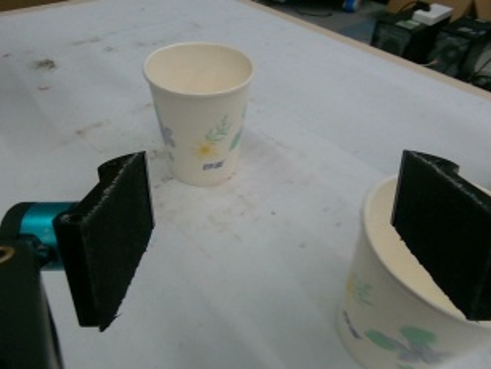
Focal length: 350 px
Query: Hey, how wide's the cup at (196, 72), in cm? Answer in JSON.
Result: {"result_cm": 5.7}
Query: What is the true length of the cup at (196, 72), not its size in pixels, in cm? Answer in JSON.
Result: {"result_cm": 9.7}
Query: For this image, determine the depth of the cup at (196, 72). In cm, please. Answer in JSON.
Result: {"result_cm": 24.9}
